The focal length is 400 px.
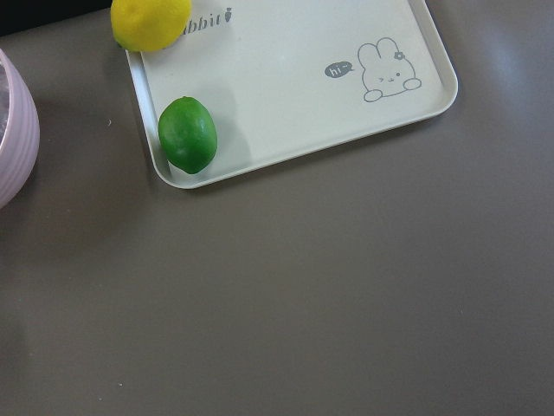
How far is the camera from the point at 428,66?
407mm

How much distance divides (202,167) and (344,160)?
0.137m

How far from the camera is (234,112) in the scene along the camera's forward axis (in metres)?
0.406

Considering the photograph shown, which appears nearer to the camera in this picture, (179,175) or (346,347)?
(346,347)

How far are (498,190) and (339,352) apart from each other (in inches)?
8.40

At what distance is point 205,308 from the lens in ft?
1.228

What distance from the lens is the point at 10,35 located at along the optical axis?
1.425 ft

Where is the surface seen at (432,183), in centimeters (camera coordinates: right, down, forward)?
(14.9, -2.6, 38.6)

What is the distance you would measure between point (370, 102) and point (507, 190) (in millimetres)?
155

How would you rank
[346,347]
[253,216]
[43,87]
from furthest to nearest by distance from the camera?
[43,87]
[253,216]
[346,347]

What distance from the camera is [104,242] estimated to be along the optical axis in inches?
15.33

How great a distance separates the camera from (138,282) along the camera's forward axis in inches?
15.01

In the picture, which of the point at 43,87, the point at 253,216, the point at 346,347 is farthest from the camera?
the point at 43,87

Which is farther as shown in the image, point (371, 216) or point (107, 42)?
point (107, 42)

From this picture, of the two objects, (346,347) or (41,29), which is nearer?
(346,347)

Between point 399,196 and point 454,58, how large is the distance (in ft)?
0.511

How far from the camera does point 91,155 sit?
1.332 feet

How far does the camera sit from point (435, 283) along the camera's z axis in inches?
14.56

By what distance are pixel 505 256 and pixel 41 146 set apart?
0.465 metres

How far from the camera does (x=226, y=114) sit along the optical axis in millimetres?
406

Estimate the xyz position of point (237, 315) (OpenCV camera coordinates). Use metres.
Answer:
(-0.037, 0.097, 0.372)

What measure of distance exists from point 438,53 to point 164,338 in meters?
0.384

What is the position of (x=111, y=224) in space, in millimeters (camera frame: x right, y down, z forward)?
(-162, 14, 392)
